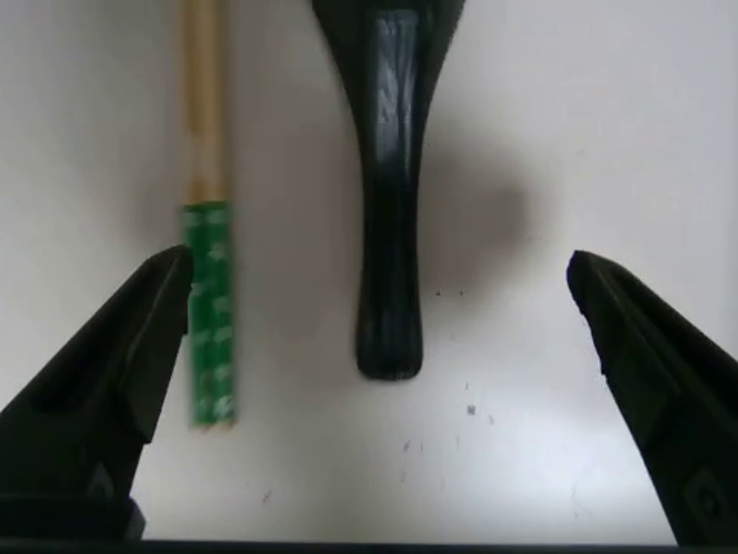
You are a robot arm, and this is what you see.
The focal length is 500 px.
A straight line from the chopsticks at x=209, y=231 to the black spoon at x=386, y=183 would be 5.5 cm long.
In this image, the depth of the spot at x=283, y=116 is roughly 14.4 cm.
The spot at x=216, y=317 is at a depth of 15.2 cm.
